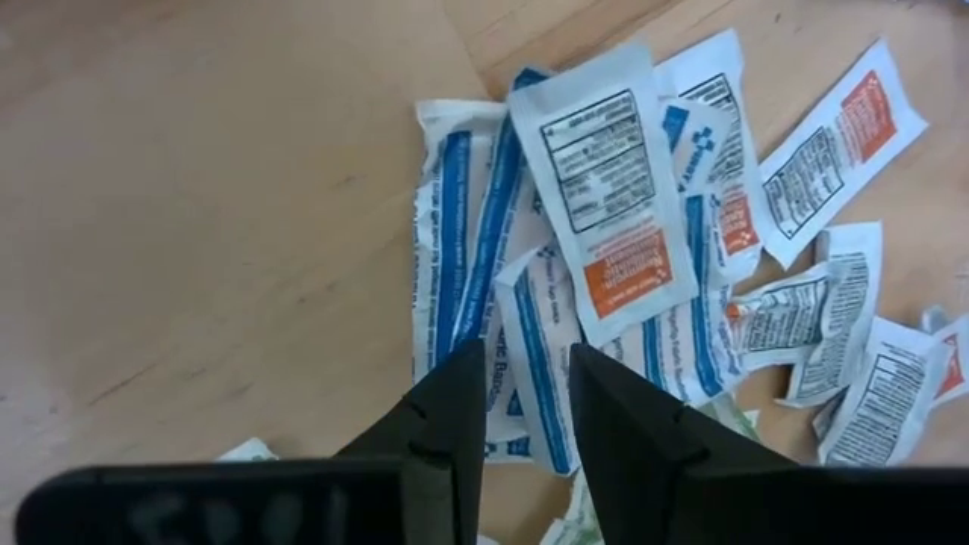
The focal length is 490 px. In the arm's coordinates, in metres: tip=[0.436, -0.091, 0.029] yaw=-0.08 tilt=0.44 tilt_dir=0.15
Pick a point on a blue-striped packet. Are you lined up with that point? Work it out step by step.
Blue-striped packet: at (462, 258)
Going straight down, the gripper lands at: (526, 356)
Offset right in the image ~ -0.014 m
Offset up in the image ~ 0.023 m
Image right, in the arm's axes = (cos(yaw), sin(yaw)) = (cos(-0.08), sin(-0.08)) = (0.997, -0.080)
Image up, in the arm's axes = (-sin(yaw), cos(yaw)) = (0.080, 0.997)
Move = offset right * image right + offset up * image up = -0.014 * (0.997, -0.080) + 0.023 * (0.080, 0.997) = (-0.012, 0.024) m
Goal = tip + move = (0.436, -0.091) + (-0.012, 0.024) = (0.424, -0.067) m
Distance to move = sqrt((-0.012)**2 + 0.024**2) = 0.027 m
Lined up (within 0.02 m)? 0.027 >= 0.02, so no
